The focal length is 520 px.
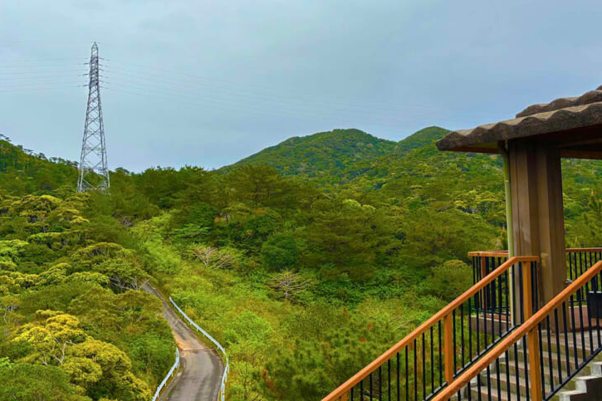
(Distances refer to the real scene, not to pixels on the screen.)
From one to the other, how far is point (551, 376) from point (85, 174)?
126ft

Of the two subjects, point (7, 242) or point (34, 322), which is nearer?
point (34, 322)

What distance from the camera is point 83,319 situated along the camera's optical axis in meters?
14.9

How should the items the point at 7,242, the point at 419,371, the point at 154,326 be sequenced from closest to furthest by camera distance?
the point at 419,371, the point at 154,326, the point at 7,242

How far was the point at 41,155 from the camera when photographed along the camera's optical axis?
195 ft

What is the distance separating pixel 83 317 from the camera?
1518 centimetres

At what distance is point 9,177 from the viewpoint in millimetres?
36525

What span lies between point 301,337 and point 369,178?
3840 cm

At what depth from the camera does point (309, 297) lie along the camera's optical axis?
23844 millimetres

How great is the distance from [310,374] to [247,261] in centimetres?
1785

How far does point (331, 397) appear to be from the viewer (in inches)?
165

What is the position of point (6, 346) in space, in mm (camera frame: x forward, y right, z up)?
(12287, -7221, -3582)

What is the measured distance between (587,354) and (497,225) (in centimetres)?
2885

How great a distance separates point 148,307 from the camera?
18.0 metres

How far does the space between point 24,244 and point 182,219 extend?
10.9 m

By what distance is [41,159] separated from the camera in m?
54.3

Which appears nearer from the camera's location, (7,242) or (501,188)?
(7,242)

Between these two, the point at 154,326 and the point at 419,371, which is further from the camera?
the point at 154,326

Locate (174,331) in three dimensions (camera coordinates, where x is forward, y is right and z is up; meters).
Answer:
(20.92, -5.17, -5.37)

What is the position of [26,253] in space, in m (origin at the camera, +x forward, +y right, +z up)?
(20.72, -11.27, -2.19)

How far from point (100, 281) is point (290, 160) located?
56356mm

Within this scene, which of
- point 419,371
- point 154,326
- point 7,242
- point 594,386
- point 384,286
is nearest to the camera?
point 594,386

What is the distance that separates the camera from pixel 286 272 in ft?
81.5
